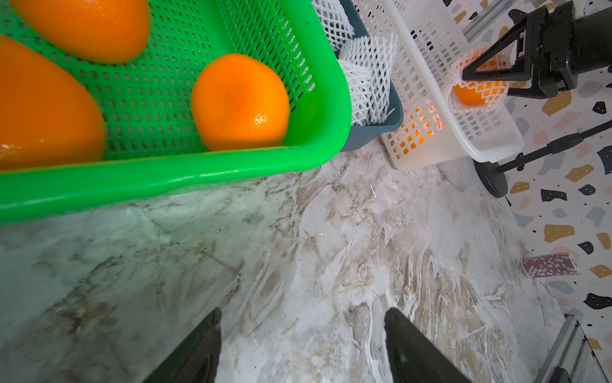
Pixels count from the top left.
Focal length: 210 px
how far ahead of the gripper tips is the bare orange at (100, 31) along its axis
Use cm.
10.4 cm.

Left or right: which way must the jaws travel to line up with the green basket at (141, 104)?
Left.

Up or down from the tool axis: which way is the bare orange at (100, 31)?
Up.

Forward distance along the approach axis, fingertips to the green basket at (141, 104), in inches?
4.9 in.

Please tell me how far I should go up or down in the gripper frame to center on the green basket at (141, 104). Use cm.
Up: 7.4 cm.

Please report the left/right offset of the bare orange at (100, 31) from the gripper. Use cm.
Left: 12.7 cm.

